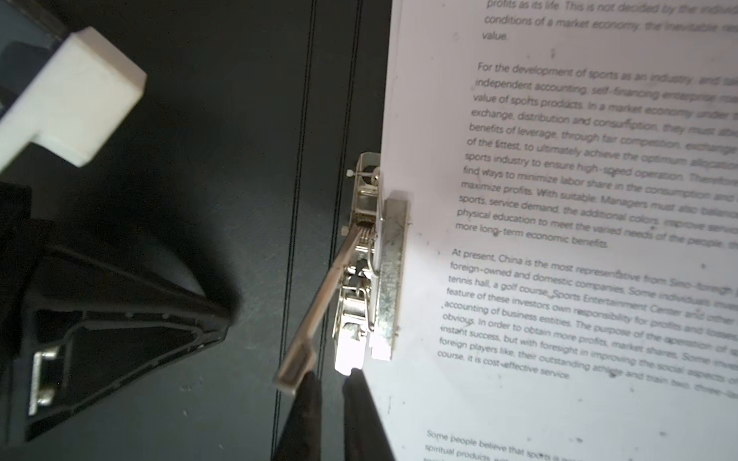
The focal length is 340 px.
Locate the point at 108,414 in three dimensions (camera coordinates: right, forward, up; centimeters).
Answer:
(-14.8, 18.2, -9.7)

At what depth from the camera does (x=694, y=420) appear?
0.159 m

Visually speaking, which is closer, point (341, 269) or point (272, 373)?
point (341, 269)

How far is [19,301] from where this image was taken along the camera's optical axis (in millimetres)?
92

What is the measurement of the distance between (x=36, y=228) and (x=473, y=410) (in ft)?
0.623

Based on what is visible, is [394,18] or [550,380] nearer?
[394,18]

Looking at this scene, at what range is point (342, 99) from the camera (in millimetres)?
140

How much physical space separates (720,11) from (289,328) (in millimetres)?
202

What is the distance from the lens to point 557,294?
0.498 feet

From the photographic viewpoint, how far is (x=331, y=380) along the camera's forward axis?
0.167 meters

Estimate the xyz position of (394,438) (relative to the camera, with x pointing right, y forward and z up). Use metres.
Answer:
(0.010, 0.170, -0.091)

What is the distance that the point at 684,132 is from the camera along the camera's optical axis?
136mm

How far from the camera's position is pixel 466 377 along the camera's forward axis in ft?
0.531

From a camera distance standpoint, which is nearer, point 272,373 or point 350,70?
point 350,70

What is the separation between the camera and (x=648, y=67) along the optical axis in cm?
13.1

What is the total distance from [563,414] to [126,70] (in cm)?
20.5

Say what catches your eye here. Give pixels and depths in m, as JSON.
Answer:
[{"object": "metal clip", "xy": [381, 277], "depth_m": 0.154}]

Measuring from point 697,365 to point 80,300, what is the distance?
234 mm
